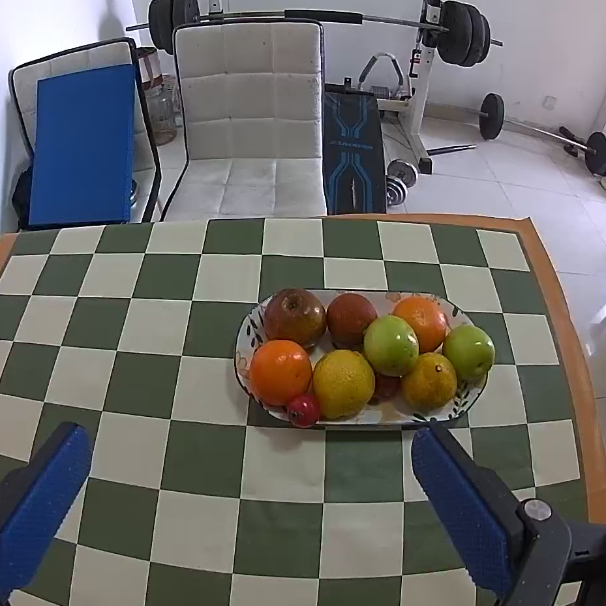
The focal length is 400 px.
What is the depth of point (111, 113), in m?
0.89
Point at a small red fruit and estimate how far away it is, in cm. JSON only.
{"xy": [303, 409], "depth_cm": 34.0}
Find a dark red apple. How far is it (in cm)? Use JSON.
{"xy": [295, 318], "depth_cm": 38.1}
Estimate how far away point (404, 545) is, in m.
0.31
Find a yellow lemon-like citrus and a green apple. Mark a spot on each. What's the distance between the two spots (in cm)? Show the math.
Yellow lemon-like citrus: pixel (342, 385), depth ≈ 34.2 cm
Green apple: pixel (391, 346), depth ≈ 34.4 cm
Gap across the image ≈ 5.7 cm
Depth gap = 34.4 - 34.2 = 0.2 cm
Straight-line distance = √(gap across the image² + depth gap²) = √(5.7² + 0.2²) = 5.7 cm
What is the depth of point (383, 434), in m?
0.37
